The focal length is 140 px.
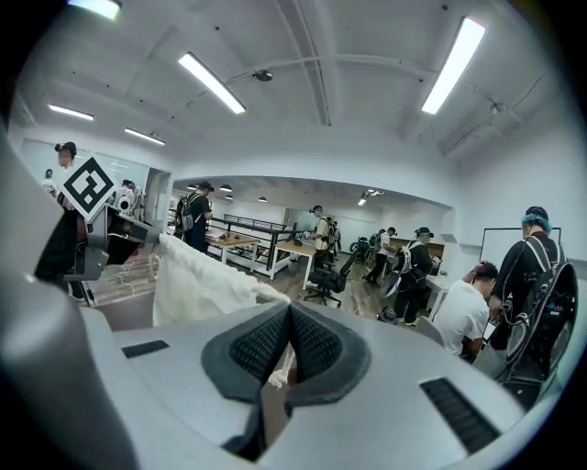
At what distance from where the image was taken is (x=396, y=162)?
6.707ft

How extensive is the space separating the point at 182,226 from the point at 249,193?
3787 mm

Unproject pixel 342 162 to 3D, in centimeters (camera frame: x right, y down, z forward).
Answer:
(95.9, -133.4, 236.3)

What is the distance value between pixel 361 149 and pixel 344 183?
2.574ft

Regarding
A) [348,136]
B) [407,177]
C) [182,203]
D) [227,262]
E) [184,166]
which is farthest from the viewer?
[184,166]

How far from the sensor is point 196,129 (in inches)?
120.96

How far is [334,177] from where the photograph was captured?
2415 millimetres

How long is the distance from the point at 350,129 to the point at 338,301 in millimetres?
3254

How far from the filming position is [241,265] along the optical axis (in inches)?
118.93

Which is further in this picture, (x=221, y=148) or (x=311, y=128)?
(x=221, y=148)

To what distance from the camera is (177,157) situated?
3.79 meters

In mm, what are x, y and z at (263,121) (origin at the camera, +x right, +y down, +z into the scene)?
(-673, -2660, 2760)

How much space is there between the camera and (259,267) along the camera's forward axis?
304.6cm

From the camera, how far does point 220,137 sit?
126.43 inches

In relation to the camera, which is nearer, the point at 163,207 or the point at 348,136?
the point at 348,136

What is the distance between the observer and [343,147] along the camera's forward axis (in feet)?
7.68

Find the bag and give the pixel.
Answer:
[198, 285]

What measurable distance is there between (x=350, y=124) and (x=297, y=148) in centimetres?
121.1
